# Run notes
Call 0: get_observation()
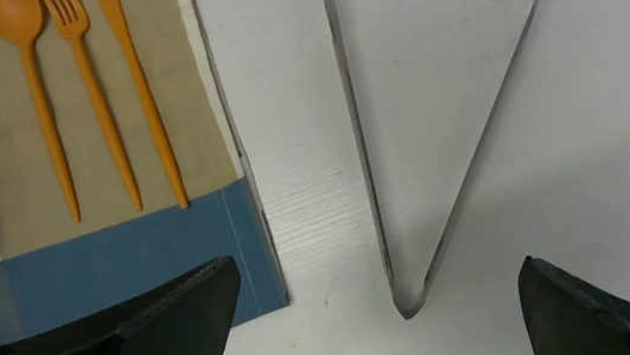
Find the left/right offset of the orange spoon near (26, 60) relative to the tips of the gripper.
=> 248 mm to the left
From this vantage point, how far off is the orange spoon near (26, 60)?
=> 330 mm
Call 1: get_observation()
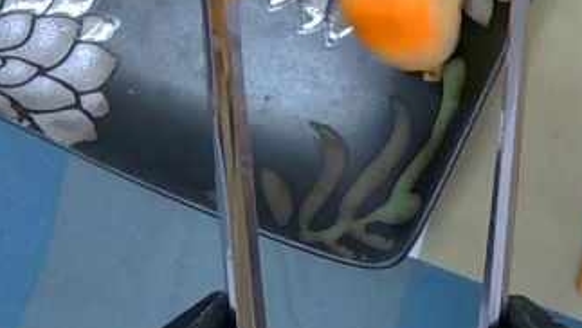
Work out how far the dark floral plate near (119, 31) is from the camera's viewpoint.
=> 253 mm
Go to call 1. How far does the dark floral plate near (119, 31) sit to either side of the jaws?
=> 89 mm to the left
